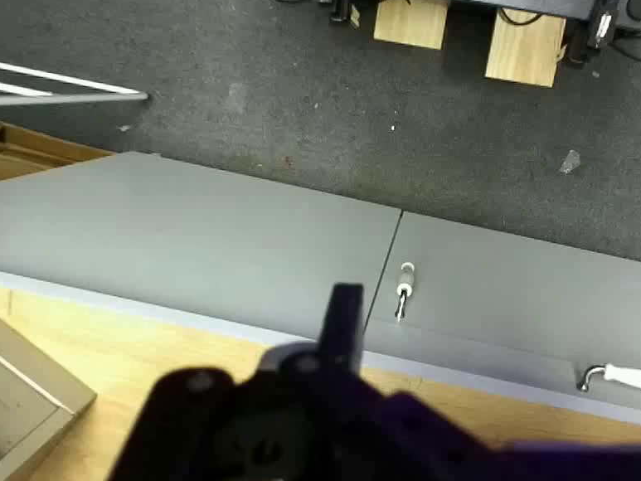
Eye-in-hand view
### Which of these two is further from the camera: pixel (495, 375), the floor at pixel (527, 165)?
Farther: the floor at pixel (527, 165)

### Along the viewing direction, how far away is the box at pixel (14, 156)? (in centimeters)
Around 140.4 cm.

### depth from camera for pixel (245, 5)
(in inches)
Around 53.1 in.

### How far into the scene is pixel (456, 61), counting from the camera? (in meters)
Approximately 1.291 m.

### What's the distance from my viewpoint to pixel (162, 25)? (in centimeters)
Somewhere near 139.3 cm.

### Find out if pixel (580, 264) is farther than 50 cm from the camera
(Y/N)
Y.

